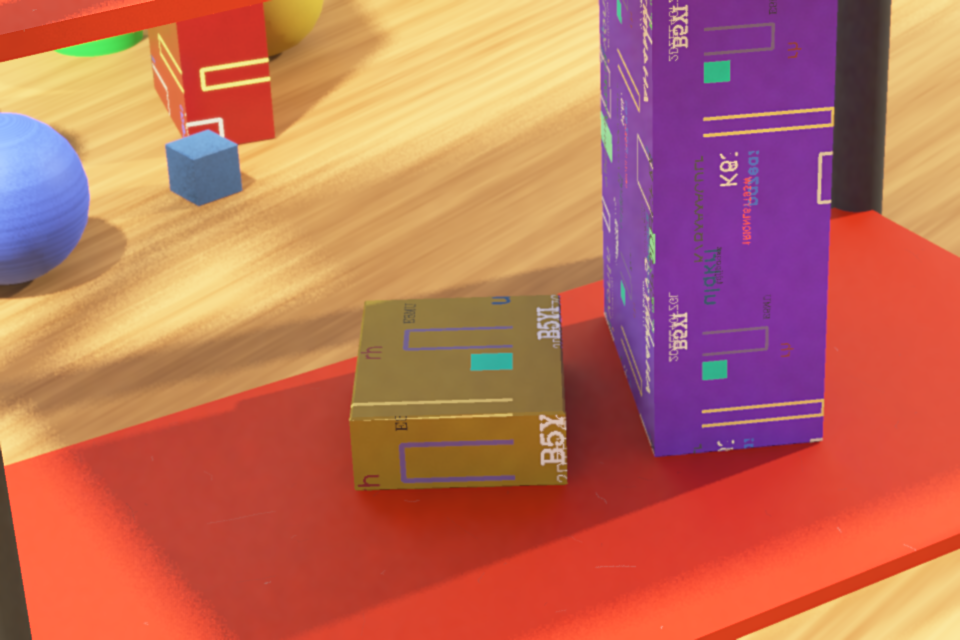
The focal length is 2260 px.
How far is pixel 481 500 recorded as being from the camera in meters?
0.723

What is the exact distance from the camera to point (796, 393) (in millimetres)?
736

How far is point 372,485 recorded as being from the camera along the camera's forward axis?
28.73 inches

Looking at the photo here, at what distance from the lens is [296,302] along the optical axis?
865 mm

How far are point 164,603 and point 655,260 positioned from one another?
18.4 cm

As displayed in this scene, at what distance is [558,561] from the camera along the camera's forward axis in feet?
2.267

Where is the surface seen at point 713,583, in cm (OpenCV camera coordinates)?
(7.0, 7.9, 67.7)

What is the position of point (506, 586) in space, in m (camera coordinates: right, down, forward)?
(0.008, 0.080, 0.680)

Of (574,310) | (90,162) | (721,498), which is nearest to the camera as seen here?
(721,498)

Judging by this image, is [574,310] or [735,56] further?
[574,310]

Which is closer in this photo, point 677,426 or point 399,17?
point 677,426

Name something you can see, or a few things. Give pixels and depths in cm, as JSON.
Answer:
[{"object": "block", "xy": [203, 167], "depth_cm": 94.0}]

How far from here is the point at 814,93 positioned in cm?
68.8

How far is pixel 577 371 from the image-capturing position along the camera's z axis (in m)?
0.796

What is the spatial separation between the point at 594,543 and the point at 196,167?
12.32 inches

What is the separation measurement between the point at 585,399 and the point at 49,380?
19.6cm

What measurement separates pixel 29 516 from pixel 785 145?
10.53 inches

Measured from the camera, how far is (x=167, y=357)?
2.723 feet
